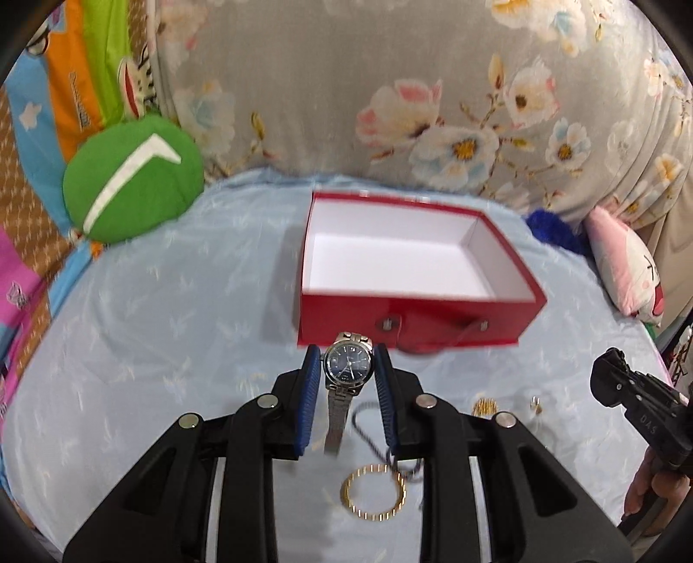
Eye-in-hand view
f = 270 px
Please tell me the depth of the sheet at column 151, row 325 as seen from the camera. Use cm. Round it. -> It's 30 cm away.
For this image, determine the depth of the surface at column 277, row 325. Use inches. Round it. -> I'd say 13 in.
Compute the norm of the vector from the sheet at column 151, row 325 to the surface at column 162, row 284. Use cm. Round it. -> About 8 cm.
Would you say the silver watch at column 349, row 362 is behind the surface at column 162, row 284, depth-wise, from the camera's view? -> no
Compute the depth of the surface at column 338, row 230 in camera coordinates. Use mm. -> About 487 mm.
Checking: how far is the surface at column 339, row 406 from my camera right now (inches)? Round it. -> Looks like 5 in.
